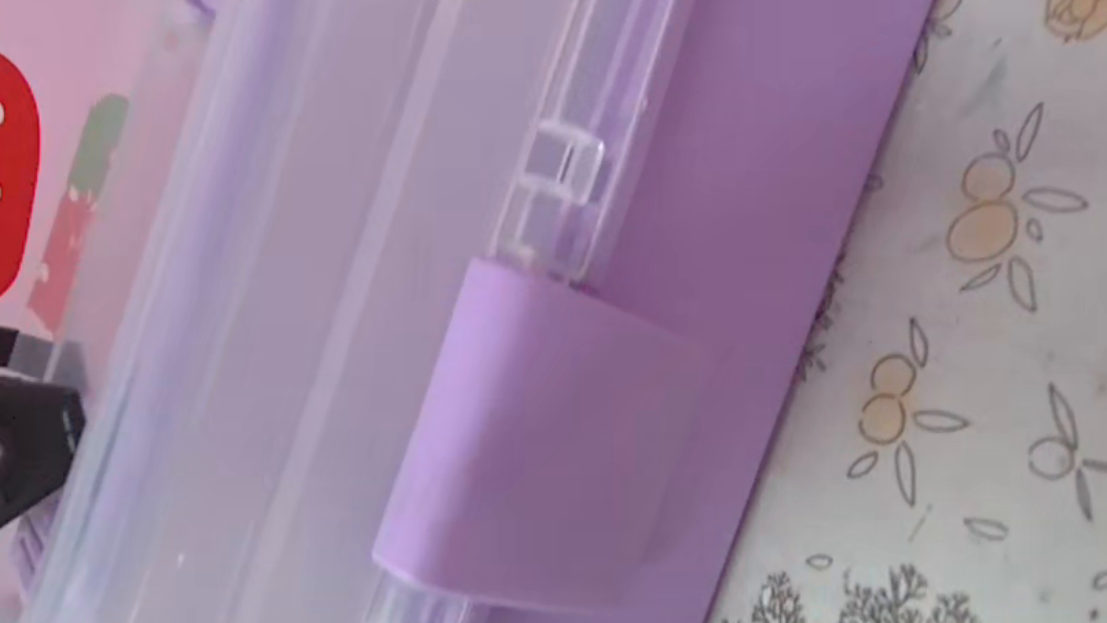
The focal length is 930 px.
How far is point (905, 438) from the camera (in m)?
0.172
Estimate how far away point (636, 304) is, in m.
0.163
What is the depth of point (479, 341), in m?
0.140
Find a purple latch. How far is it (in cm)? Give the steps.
Position in the image: (535, 453)
Edges: (493, 605), (598, 298)
Apparent span = √((598 − 493)² + (605 − 298)²) = 324 px
Actual span ≈ 4.9 cm
Depth = focal length × actual span / apparent span = 930 × 4.9 / 324 = 14.1 cm
